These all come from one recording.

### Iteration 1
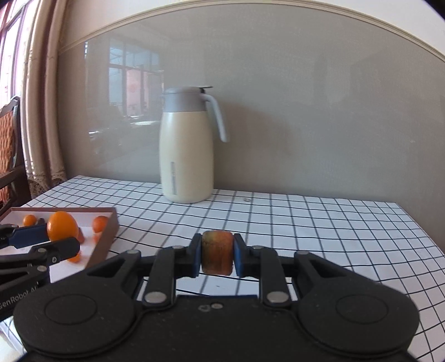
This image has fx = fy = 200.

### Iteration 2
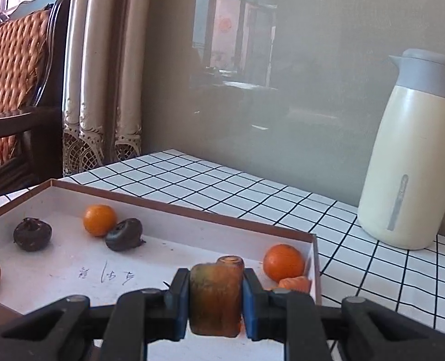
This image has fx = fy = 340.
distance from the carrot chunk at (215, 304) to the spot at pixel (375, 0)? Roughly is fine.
It's about 59 centimetres.

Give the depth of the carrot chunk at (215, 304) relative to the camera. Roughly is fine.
It's 12 centimetres away.

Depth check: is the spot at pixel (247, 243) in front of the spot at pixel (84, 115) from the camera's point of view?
Yes

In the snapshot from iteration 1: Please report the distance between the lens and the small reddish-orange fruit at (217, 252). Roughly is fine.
12 centimetres, roughly.

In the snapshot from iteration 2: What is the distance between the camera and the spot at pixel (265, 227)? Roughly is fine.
It's roughly 37 centimetres from the lens.

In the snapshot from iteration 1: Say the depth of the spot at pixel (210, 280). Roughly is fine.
It's 28 centimetres away.

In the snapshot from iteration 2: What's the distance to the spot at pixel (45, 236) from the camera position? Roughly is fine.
Close to 34 centimetres.

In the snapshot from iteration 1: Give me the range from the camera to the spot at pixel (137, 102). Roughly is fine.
It's roughly 58 centimetres from the lens.

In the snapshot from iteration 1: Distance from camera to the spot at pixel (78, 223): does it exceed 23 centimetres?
Yes

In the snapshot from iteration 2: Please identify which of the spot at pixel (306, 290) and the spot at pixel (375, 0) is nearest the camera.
Should be the spot at pixel (306, 290).

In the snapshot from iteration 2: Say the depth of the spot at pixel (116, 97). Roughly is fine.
I'd estimate 74 centimetres.

